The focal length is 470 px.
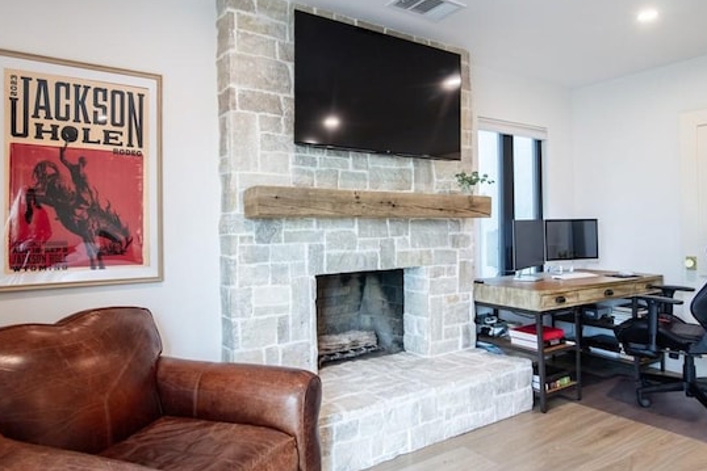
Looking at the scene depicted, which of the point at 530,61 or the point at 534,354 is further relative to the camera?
the point at 530,61

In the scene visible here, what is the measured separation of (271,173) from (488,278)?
80.2 inches

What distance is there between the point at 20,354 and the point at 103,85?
131 centimetres

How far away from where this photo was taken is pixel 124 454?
5.16 feet

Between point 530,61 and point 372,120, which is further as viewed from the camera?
point 530,61

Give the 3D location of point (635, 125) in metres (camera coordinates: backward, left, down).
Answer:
(-4.07, -2.39, -0.94)

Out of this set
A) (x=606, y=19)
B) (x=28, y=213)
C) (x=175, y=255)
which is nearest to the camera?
(x=28, y=213)

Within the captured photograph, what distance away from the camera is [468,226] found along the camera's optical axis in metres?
3.46

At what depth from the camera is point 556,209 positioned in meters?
4.37

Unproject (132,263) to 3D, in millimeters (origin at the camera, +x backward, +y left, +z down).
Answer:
(-2312, 1103, 137)

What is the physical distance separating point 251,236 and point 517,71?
2777 millimetres

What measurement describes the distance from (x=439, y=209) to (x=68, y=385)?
221 cm

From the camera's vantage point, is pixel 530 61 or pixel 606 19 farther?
pixel 530 61

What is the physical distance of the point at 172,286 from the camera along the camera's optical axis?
8.00 feet

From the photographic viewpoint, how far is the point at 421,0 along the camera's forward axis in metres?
2.64

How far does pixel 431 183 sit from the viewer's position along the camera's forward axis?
10.7 ft

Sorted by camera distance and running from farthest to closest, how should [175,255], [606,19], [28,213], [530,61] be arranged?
[530,61] → [606,19] → [175,255] → [28,213]

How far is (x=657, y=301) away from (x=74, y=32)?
11.8 ft

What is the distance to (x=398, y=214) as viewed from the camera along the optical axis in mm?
2844

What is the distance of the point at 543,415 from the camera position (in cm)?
302

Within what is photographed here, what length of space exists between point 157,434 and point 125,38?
1857 millimetres

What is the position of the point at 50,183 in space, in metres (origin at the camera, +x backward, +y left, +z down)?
(-2.09, 1.38, -0.24)

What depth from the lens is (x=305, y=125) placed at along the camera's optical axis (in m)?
2.62
